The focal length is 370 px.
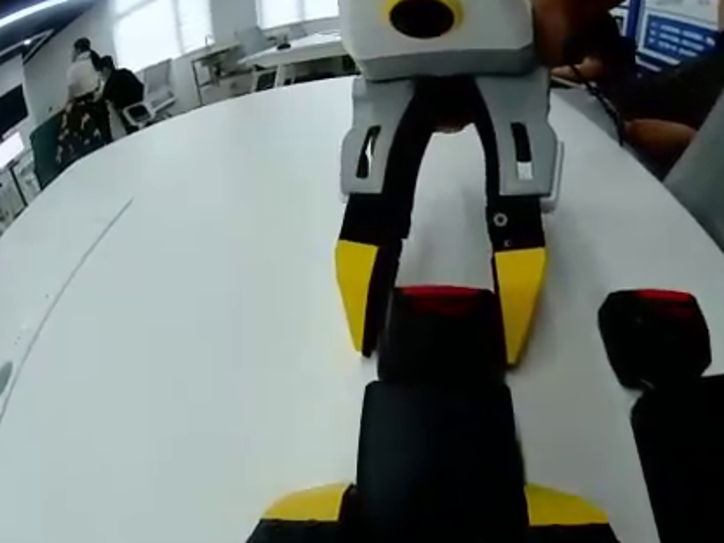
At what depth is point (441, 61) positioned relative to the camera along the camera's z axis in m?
0.13

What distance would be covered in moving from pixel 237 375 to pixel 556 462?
14.7cm

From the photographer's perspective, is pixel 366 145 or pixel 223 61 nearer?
pixel 366 145

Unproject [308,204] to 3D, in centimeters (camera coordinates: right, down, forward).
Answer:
(-4.1, -5.1, 27.9)

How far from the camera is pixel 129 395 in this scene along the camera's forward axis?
6.54 inches

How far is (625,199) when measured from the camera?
0.802 ft

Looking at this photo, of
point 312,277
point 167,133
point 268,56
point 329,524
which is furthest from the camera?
point 268,56

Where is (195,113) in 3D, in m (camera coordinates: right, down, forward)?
(-0.354, -0.329, 0.663)

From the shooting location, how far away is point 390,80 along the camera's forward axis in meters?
0.16

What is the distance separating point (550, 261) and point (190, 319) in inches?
8.51

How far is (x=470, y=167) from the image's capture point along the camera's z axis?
29.7 cm

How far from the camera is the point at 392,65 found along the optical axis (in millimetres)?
141

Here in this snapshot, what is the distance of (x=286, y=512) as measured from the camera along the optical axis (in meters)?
0.08

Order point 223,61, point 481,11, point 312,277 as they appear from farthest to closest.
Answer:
point 223,61 → point 312,277 → point 481,11

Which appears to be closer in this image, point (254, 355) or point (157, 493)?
point (157, 493)

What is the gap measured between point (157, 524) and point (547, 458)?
0.17 metres

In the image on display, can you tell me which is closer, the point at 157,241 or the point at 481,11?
the point at 481,11

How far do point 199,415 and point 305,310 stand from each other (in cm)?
7.7

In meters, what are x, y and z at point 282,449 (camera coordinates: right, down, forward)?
(-0.035, 0.071, 0.136)

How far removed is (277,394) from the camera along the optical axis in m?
0.16

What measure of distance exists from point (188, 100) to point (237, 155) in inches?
193.17

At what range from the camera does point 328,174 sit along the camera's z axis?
0.31 meters

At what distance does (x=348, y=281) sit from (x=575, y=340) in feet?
0.36
